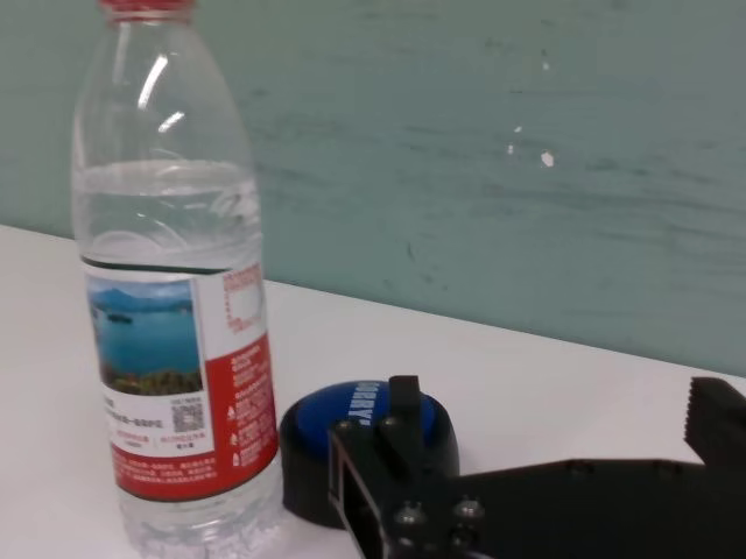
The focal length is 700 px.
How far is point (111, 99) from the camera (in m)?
0.231
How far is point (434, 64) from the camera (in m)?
0.487
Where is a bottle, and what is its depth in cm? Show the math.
Position in the image: (167, 198)
Endpoints: (87, 285), (261, 271)
Size in pixels = √((261 - 87)² + (285 - 271)²) = 175 px
Real size ≈ 5.9 cm
Distance = focal length × real size / size in pixels = 700 × 5.9 / 175 = 23.6 cm
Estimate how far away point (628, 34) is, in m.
0.413
